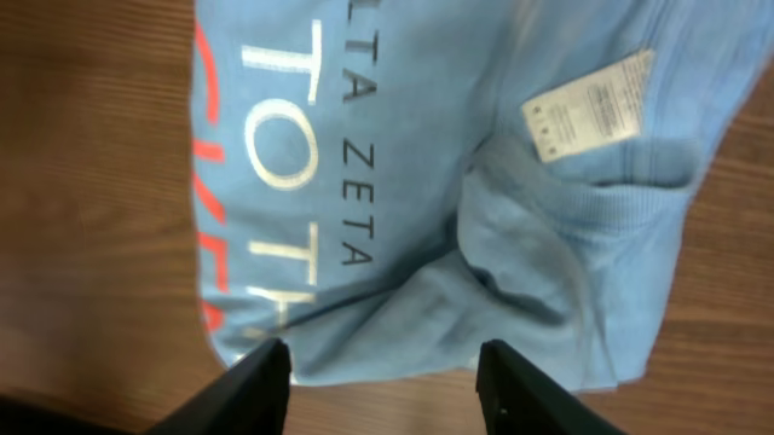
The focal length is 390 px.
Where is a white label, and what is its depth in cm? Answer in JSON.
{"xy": [584, 115], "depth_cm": 14.7}
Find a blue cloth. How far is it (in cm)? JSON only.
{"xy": [404, 245], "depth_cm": 17.7}
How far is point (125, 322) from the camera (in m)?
0.274
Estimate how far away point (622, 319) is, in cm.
16.9
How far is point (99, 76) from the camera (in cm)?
21.1
